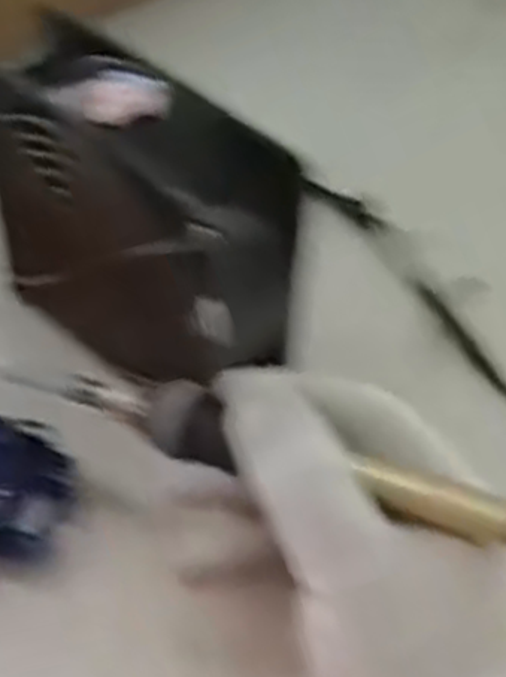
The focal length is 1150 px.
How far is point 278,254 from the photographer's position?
37.6 cm

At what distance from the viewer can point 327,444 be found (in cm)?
31.9

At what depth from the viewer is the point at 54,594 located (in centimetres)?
38.3

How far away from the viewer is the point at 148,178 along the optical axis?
33.2 cm

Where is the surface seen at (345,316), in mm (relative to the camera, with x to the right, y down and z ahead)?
(33, -8, 417)

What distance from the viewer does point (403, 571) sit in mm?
314

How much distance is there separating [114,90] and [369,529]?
0.153m

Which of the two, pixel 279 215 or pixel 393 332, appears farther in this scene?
pixel 393 332

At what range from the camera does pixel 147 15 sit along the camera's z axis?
545 millimetres

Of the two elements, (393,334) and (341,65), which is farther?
(341,65)

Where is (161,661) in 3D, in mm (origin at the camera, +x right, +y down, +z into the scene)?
(-29, 104, 370)

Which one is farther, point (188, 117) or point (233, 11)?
point (233, 11)

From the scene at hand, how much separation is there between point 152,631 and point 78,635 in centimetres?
2.4

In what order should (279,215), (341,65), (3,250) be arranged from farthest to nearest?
(341,65), (3,250), (279,215)

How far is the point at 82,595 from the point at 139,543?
0.026 meters

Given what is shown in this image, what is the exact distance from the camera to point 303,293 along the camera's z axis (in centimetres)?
40.4

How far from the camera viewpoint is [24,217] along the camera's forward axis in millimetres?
402

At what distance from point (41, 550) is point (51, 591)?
0.047 ft

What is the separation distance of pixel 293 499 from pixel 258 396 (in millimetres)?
33

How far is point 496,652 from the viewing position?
1.005 ft

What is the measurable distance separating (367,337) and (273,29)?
0.716ft

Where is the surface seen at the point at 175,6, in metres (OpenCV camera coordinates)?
(-0.038, -0.161, 0.558)

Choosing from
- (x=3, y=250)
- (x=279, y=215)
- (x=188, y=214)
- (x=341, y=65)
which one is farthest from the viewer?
(x=341, y=65)
